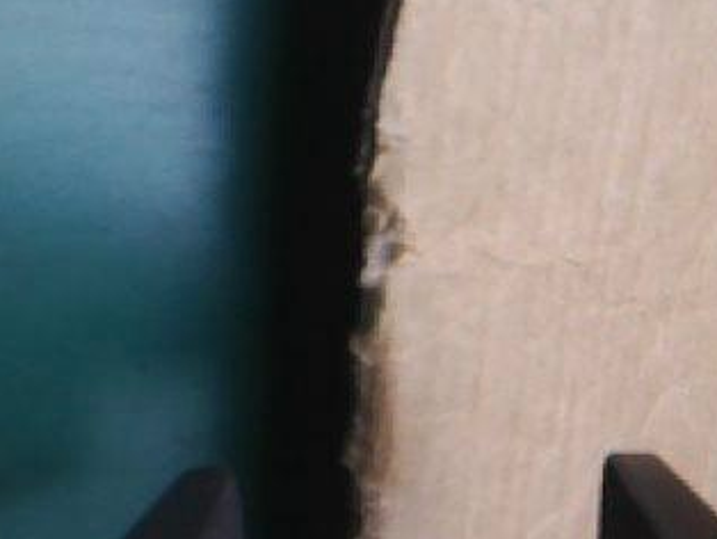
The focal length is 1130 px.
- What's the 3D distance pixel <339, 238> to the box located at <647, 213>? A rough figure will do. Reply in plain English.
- A string stretched from pixel <339, 238> to the box located at <647, 213> would measure 5cm.
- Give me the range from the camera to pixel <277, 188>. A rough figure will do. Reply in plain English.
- Relative to the camera, pixel <277, 188> sits at a depth of 14cm.
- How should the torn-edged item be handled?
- Gently, avoiding the frayed edge.
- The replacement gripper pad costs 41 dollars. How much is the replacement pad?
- 41 dollars
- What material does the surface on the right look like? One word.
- Cardboard
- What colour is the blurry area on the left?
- It is a blue-green teal colour.
